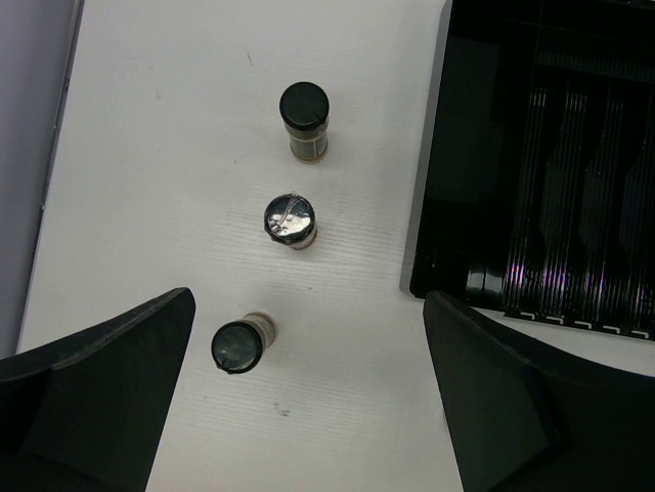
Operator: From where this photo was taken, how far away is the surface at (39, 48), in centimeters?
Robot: About 43 centimeters.
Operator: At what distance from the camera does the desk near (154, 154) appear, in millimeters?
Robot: It's roughly 430 millimeters from the lens.
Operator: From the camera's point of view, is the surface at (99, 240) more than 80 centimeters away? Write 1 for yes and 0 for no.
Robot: 0
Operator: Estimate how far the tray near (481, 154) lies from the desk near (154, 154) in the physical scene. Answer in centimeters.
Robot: Approximately 35 centimeters.
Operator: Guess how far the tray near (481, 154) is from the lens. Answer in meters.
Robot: The camera is 0.42 meters from the tray near (481, 154).
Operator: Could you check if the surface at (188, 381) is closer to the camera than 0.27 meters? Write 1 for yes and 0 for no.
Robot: 0
